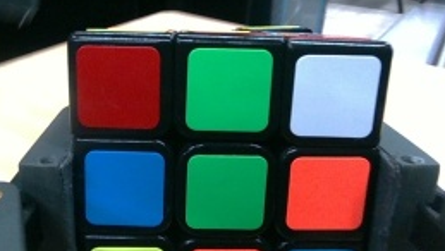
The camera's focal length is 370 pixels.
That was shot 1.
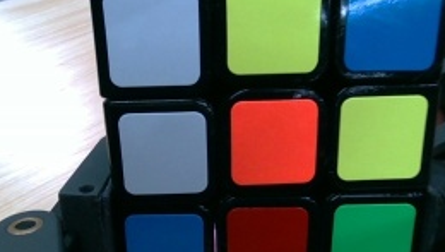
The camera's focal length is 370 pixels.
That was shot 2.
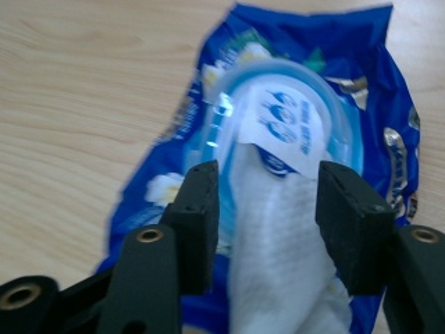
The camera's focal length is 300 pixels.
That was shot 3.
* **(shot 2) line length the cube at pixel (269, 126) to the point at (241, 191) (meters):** 0.015
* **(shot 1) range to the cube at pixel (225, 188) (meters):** 0.075
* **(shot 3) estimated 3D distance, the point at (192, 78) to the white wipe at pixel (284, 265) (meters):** 0.170
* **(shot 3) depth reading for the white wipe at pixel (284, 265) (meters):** 0.095
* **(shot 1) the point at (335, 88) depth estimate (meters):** 0.074
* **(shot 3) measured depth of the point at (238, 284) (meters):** 0.111
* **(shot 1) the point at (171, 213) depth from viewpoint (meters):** 0.075
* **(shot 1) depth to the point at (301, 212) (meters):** 0.079
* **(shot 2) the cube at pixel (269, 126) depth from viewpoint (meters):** 0.073
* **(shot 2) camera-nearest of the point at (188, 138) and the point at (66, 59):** point at (188, 138)
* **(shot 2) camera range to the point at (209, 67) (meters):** 0.071
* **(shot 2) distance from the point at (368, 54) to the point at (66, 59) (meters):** 0.302
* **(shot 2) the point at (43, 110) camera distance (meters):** 0.266
